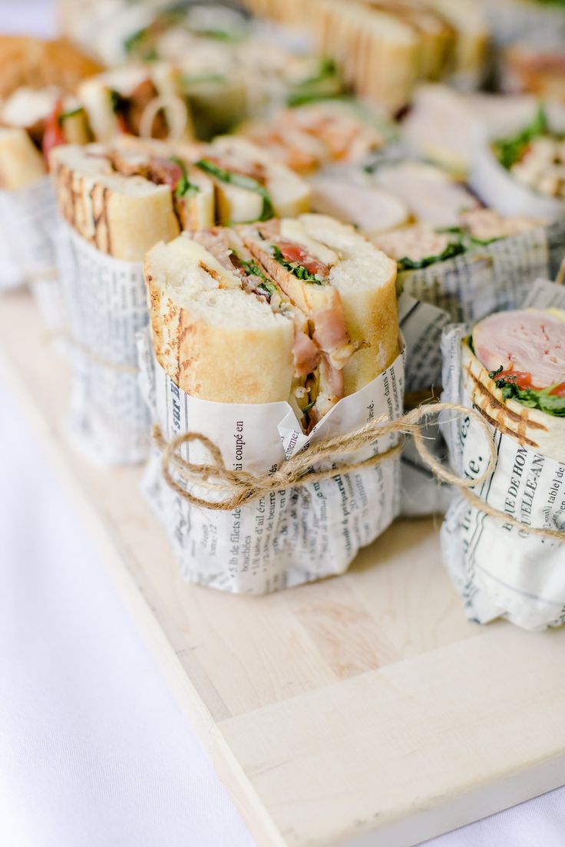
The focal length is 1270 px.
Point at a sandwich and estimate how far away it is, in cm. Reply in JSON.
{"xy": [275, 314], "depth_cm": 38.9}
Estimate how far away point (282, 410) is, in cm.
38.9
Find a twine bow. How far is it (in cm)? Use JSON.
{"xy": [305, 459], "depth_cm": 39.3}
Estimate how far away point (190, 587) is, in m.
0.437
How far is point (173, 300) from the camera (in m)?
0.389
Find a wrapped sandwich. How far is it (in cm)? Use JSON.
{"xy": [273, 390], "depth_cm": 38.6}
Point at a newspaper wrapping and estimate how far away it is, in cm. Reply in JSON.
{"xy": [278, 515], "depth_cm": 41.3}
